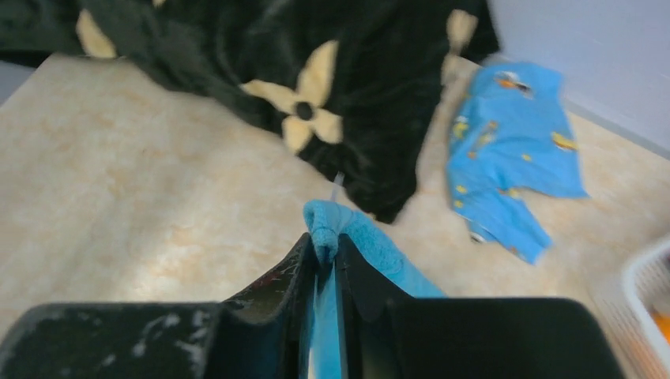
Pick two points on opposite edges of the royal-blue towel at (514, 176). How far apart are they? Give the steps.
Physical span ≈ 30.3 cm
Edges: (491, 66), (533, 263)
Span in the image = √((533 - 491)² + (263 - 66)²) = 201 px
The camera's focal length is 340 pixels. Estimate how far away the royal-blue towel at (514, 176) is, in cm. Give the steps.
Depth = focal length × physical span / span in the image = 340 × 30.3 / 201 = 51.3 cm
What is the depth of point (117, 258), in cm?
43.3
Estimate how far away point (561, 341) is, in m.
0.03
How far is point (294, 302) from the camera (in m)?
0.08
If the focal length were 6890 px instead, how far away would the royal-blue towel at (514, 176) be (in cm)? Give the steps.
Depth = focal length × physical span / span in the image = 6890 × 30.3 / 201 = 1038.6 cm
